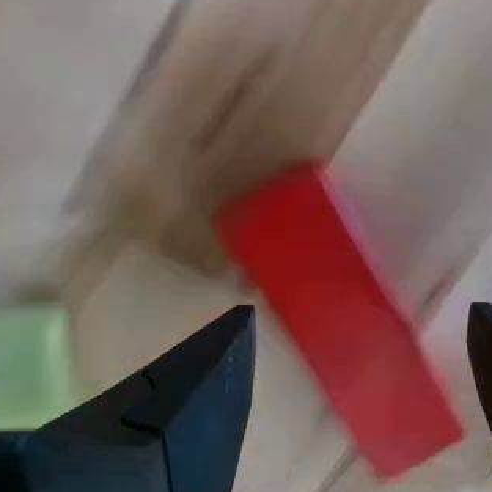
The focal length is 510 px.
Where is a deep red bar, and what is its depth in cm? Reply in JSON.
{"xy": [283, 227], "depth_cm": 10.8}
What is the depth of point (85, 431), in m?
0.06
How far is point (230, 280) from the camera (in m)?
0.12
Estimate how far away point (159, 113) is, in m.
0.11
